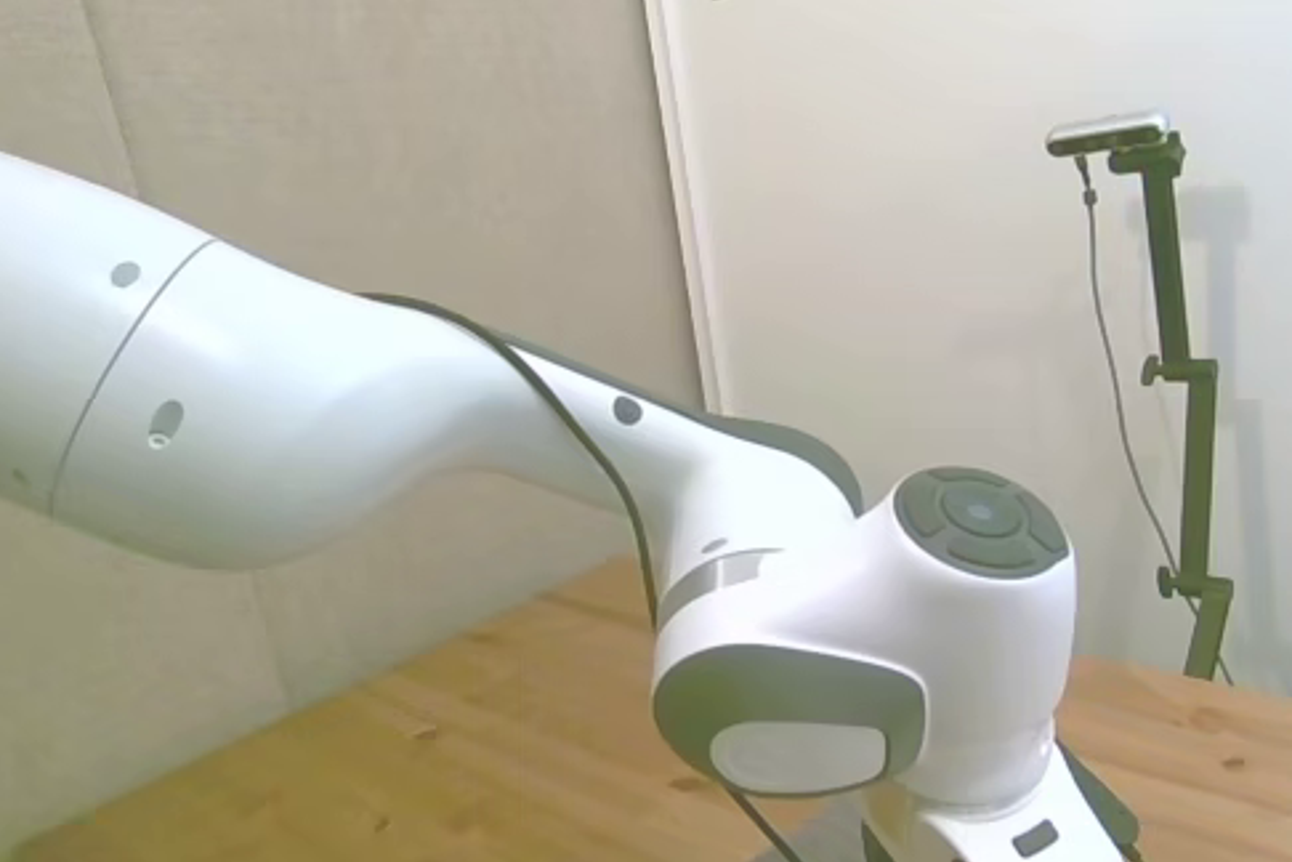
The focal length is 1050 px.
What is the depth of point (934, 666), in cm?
40.6
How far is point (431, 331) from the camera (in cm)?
41.0
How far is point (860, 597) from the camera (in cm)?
40.0
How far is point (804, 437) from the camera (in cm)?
50.9
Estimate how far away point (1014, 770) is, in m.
0.45
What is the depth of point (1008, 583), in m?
0.39
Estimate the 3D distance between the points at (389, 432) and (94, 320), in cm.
9.3
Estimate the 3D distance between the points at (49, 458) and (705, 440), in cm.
25.5
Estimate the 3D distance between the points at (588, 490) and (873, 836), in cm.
27.3
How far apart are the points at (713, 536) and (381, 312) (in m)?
0.16
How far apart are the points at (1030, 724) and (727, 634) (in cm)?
13.3
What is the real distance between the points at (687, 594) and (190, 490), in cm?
18.7
